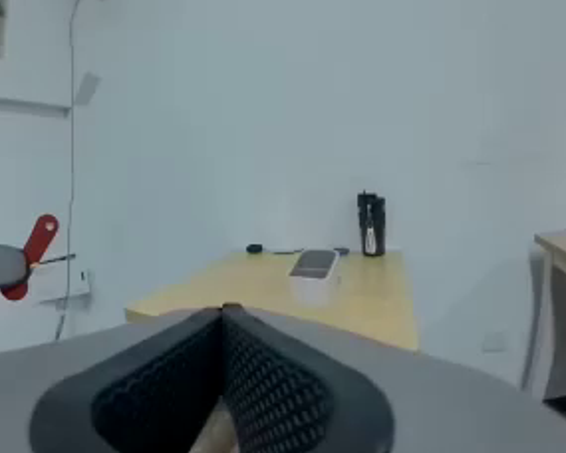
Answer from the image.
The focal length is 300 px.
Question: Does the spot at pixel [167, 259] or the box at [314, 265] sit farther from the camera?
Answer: spot at pixel [167, 259]

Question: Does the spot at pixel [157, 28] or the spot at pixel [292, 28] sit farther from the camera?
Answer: spot at pixel [157, 28]

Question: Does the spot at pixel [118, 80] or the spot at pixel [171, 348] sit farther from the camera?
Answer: spot at pixel [118, 80]

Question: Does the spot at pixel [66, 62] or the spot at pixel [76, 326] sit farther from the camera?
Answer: spot at pixel [76, 326]

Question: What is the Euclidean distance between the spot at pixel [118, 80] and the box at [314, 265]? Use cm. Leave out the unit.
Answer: 125

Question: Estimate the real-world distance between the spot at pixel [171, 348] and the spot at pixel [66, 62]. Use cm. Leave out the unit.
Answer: 169

